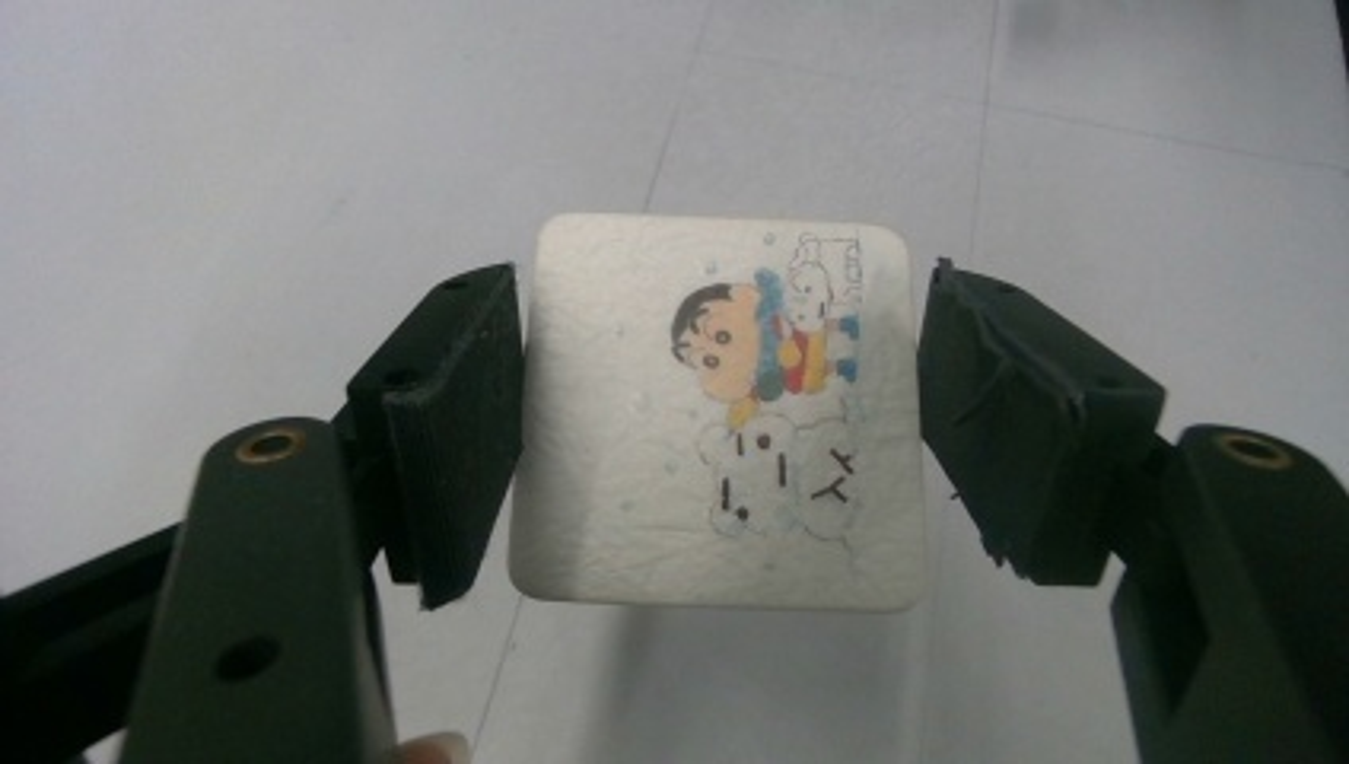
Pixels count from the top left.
Would you need to subtract from the tile at (911, 42)'s x-coordinate to reach the centre's x?
=> yes
With y growing downward, would a filter keeping objects whose y is smaller than the y of the tile at (911, 42) keep the card at (717, 475)?
=> no
To bring the tile at (911, 42) to the middle of the view, should the image content be dragged left or right?
=> left
